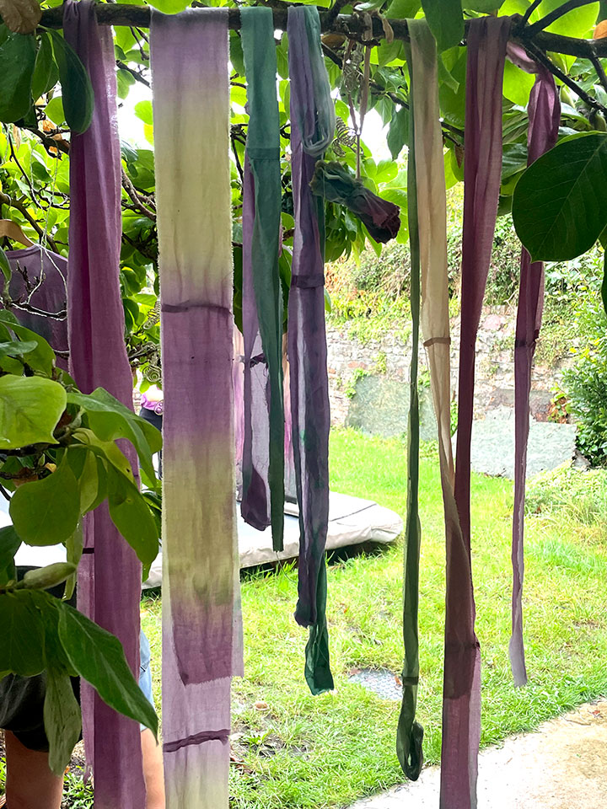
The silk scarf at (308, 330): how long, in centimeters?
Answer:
85.3 cm.
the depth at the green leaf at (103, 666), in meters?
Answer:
1.091 m.
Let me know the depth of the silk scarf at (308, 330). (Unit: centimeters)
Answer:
144.2 cm.
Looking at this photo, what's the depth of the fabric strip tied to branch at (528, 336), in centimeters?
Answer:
149.4 cm.
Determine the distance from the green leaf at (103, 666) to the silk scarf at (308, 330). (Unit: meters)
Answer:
0.526 m.
